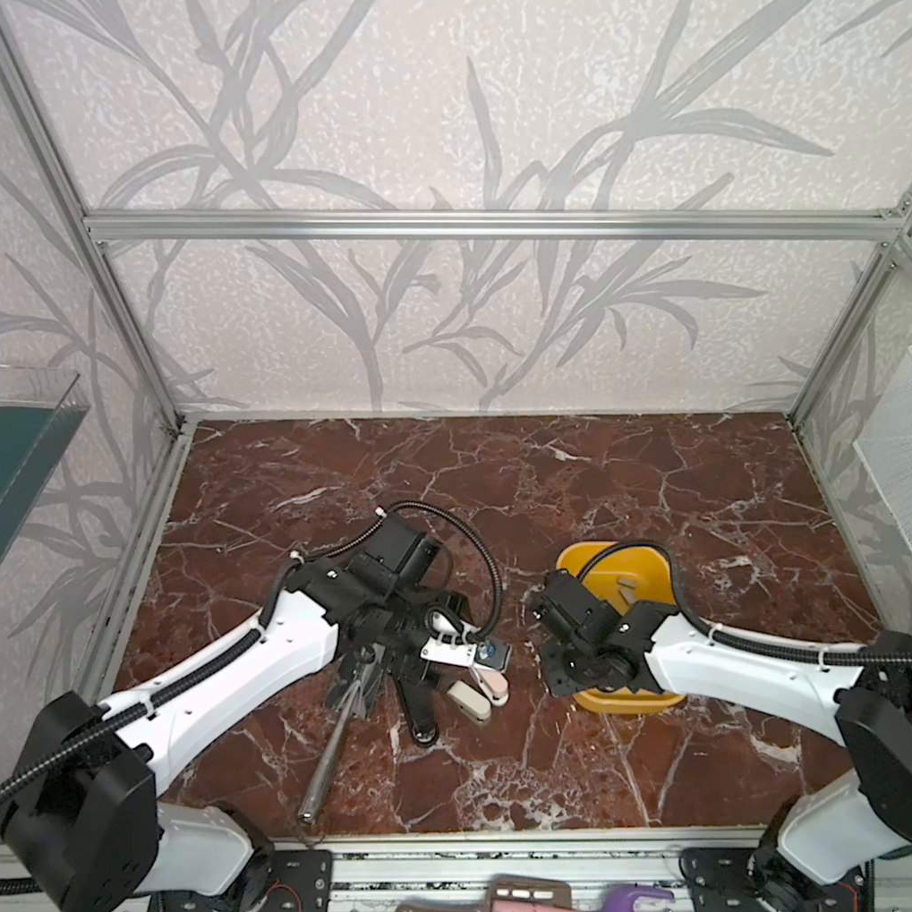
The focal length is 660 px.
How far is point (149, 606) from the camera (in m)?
0.988
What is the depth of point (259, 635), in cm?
52.0
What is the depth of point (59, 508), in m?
0.946
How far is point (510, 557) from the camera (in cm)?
104.6
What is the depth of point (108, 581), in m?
1.067
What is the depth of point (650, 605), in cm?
66.4
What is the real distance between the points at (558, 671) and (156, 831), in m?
0.479
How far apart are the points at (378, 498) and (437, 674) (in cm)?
43.7
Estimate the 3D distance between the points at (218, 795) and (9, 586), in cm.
37.6
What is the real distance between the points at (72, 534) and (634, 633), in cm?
81.5
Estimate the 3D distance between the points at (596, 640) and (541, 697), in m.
0.251
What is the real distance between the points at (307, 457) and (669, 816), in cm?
78.3
